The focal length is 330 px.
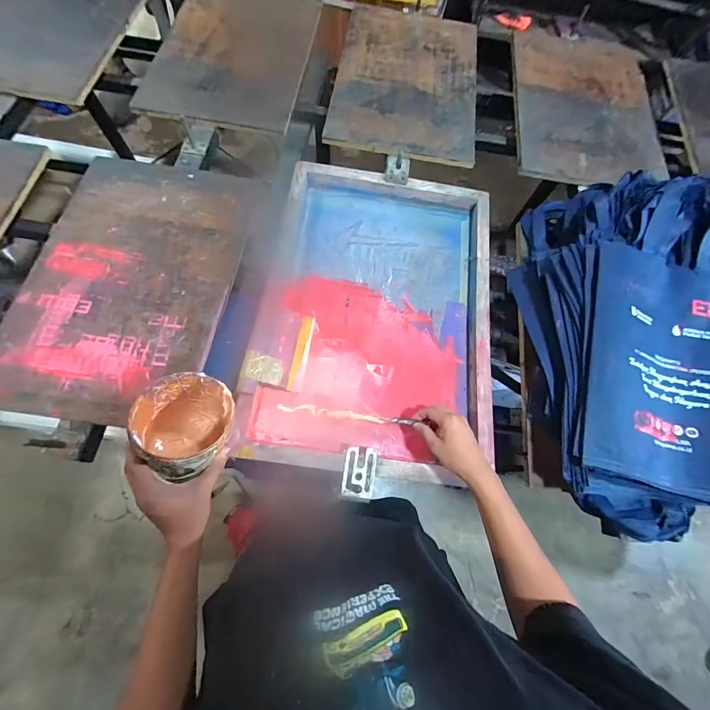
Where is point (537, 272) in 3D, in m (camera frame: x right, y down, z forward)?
(0.370, -0.168, 0.672)

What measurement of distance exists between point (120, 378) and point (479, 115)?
1.342 m

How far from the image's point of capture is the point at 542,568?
0.415 metres

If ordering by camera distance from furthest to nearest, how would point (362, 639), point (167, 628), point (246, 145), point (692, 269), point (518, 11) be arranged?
1. point (518, 11)
2. point (246, 145)
3. point (692, 269)
4. point (167, 628)
5. point (362, 639)

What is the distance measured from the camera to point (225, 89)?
3.012 ft

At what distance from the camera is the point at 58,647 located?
3.974ft

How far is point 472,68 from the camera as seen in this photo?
3.302 ft

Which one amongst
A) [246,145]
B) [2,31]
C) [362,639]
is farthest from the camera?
[2,31]

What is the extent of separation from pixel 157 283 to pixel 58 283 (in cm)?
19.8

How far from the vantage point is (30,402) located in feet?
1.978

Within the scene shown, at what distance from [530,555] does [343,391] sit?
0.372 meters

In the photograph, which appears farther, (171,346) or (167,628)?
(171,346)

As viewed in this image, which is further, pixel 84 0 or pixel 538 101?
pixel 84 0

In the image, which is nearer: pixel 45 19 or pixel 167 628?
pixel 167 628

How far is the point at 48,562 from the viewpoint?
1297mm

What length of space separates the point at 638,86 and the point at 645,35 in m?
1.280

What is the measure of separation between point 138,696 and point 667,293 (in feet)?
3.135

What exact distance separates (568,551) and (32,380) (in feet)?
6.325

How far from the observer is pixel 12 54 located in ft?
3.428

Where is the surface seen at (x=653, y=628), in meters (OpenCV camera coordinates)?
(1.266, 1.157, 1.408)

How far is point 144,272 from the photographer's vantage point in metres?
0.704

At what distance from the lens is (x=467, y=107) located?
94.7cm

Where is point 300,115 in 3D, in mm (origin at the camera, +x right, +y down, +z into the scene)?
(-173, -754, 1045)
